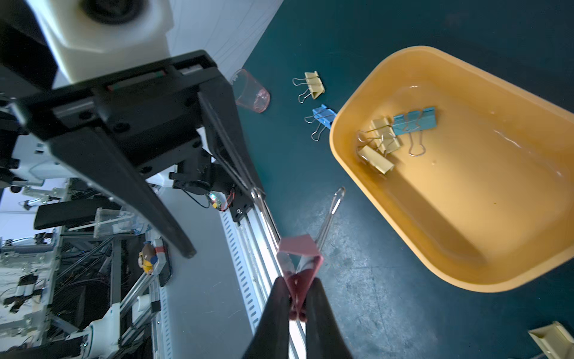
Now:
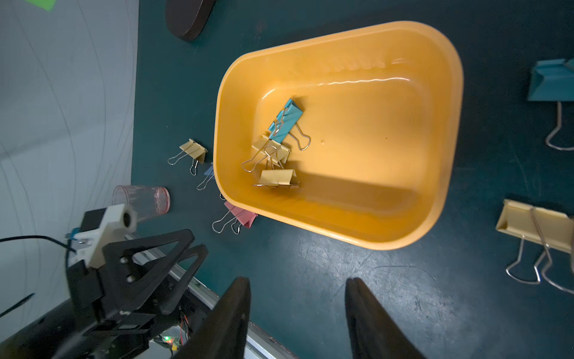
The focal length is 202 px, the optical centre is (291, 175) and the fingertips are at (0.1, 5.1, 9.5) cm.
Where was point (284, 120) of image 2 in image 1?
[415, 121]
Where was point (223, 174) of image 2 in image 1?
[338, 127]
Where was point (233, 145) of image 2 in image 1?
[358, 112]
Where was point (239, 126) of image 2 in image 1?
[374, 99]
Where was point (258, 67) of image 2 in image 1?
[427, 62]
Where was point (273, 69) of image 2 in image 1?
[436, 71]
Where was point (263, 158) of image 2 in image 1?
[375, 138]
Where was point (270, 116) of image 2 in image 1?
[403, 107]
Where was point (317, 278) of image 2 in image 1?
[351, 248]
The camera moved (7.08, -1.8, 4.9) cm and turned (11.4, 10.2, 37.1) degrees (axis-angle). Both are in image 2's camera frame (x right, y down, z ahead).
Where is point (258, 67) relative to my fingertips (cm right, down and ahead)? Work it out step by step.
In image 1: (427, 62)
Lens distortion: small, but non-square pixels can throw off triangulation
Depth ≈ 24.0 cm
Right of the camera ≈ -4.0 cm
Down from the camera ≈ -12.0 cm
Offset = (right, down, depth) − fingertips = (-4.0, -12.0, 24.0) − (0.1, 5.1, 9.5) = (-4.1, -17.1, 14.5) cm
Between the fingers? no
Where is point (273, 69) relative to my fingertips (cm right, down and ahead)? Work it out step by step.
In image 1: (436, 71)
Lens distortion: small, but non-square pixels can throw off triangulation
Depth ≈ 24.0 cm
Right of the camera ≈ -2.2 cm
Down from the camera ≈ -11.8 cm
Offset = (right, down, depth) − fingertips = (-2.2, -11.8, 24.0) − (0.1, 5.1, 9.5) = (-2.3, -16.9, 14.5) cm
Between the fingers? no
